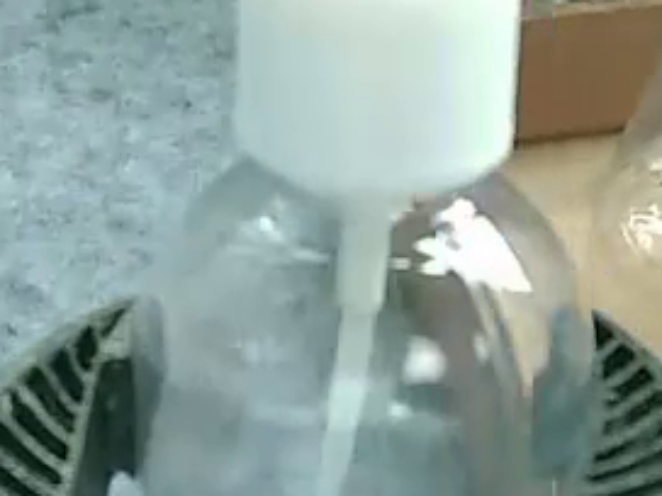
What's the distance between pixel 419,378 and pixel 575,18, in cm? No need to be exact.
Approx. 16 cm.
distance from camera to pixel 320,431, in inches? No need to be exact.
Approx. 4 in.
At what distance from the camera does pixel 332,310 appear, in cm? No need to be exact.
Approx. 9 cm.
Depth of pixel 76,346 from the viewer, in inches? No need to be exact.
Approx. 4 in.
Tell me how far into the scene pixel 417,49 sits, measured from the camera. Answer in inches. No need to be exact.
Approx. 3 in.
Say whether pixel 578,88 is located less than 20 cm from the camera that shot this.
No.
